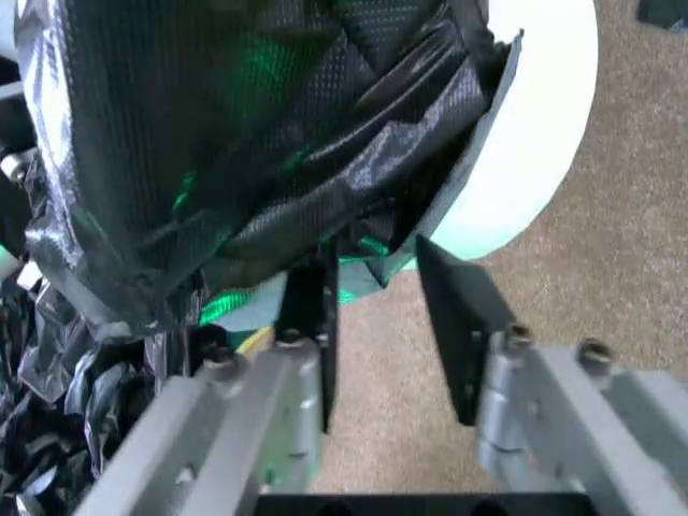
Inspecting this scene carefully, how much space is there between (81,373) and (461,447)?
752mm

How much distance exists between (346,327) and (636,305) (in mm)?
333

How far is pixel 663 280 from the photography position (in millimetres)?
290

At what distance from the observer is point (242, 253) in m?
0.110

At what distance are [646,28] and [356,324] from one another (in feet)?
1.307

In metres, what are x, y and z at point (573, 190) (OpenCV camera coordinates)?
(0.235, -0.052, 0.346)

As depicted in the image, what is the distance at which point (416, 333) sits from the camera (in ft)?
1.432

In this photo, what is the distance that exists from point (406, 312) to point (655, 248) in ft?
0.816

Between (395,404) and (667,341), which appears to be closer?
(667,341)

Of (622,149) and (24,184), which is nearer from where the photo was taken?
(24,184)

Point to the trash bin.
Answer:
(536, 141)

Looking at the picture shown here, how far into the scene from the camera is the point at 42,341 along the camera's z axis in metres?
0.731

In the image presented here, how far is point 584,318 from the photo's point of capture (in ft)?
1.058

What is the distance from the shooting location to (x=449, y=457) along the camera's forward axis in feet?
1.266

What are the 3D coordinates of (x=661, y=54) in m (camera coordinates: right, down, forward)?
(0.297, -0.142, 0.317)

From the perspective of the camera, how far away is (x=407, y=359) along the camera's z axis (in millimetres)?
439

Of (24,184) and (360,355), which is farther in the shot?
(360,355)

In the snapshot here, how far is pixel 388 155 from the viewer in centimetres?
10.9
